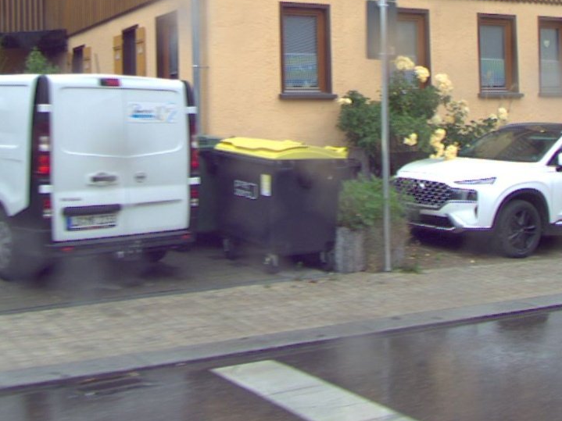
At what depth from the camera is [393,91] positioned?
11.8 metres

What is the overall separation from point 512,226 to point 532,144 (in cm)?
119

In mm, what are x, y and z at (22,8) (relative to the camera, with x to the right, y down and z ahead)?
(-6407, -4770, 18144)

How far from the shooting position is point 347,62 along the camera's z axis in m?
12.3

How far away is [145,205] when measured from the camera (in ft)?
24.5

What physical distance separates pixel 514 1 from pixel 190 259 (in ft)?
28.4

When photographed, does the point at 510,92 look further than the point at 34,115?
Yes

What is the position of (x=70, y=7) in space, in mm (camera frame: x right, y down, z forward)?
(-4615, -4261, 16217)

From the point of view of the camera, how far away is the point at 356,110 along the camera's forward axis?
11464 millimetres

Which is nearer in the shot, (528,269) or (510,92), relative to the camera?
(528,269)

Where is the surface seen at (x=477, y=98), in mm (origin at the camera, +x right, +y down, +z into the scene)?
(3383, -1887, 13702)

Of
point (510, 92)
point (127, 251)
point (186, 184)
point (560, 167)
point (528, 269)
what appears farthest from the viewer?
point (510, 92)

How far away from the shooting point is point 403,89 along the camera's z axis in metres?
11.6

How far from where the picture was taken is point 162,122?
24.8ft

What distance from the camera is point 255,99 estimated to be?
1142 cm

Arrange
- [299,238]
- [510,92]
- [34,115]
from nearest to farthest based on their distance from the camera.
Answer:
[34,115], [299,238], [510,92]

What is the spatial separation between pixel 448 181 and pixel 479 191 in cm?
41

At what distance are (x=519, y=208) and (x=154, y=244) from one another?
5014 millimetres

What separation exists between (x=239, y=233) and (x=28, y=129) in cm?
282

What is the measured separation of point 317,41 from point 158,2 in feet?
8.85

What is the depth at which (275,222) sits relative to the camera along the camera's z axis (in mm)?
8120

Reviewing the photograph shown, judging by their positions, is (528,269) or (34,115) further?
(528,269)

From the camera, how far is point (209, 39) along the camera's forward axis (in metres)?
10.9
